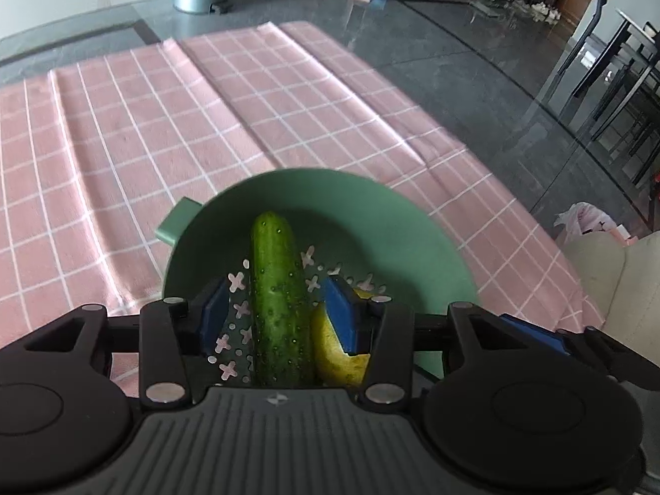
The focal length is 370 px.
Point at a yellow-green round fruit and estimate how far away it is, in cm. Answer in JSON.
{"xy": [337, 368], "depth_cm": 21.0}
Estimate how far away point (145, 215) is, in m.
0.309
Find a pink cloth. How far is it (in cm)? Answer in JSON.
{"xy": [75, 160], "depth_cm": 32.6}
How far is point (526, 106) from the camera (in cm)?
156.0
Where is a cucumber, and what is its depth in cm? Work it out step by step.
Location: (281, 302)
Edges: (251, 301), (308, 298)
Size in the image = √((308 − 251)² + (301 − 298)²) = 57 px
True size ≈ 3.5 cm
Depth = focal length × true size / size in the image = 370 × 3.5 / 57 = 22.7 cm
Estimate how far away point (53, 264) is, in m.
0.261
